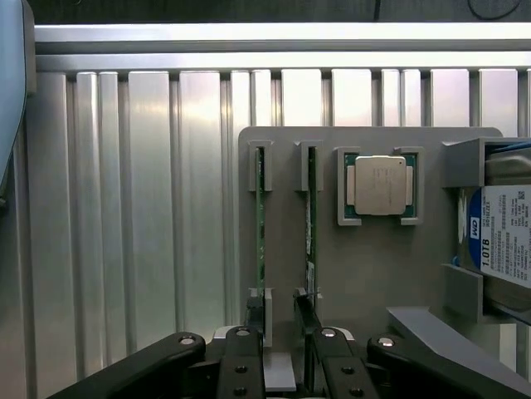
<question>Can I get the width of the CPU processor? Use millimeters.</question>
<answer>around 51 mm</answer>
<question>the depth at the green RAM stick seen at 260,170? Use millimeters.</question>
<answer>around 229 mm</answer>
